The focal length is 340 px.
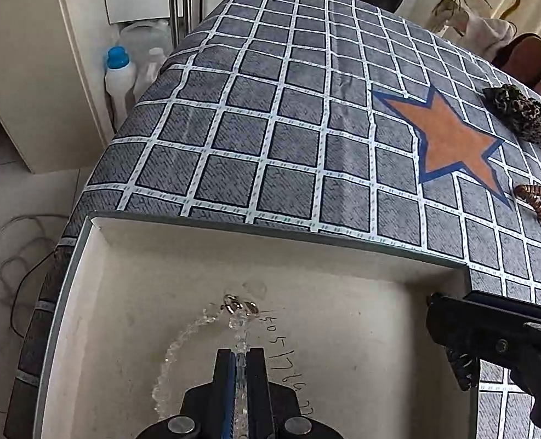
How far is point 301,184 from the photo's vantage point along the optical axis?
22.5 cm

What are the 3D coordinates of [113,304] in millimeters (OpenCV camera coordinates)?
(-84, 44, 164)

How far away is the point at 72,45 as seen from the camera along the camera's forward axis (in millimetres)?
543

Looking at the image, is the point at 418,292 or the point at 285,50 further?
the point at 285,50

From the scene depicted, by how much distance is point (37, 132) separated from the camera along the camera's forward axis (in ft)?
2.327

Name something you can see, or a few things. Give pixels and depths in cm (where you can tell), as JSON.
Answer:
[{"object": "silver swivel clasp", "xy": [229, 305]}, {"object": "shallow white cardboard box", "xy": [347, 313], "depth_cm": 18.0}]

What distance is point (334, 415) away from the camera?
14.9 centimetres

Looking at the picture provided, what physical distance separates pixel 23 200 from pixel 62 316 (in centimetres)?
90.0

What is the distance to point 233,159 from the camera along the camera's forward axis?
22.9 centimetres

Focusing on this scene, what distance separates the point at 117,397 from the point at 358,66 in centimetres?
34.5

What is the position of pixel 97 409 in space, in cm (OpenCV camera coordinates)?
(-8.7, 9.3, 13.4)

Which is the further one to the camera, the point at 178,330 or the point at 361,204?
the point at 361,204

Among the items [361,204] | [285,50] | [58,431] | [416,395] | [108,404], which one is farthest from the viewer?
[285,50]

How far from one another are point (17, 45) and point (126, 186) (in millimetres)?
617

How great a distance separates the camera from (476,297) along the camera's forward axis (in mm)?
127

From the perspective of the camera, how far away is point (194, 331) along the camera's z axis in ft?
0.525

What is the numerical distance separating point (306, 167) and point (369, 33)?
26.3 cm

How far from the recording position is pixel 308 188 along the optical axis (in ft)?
0.737
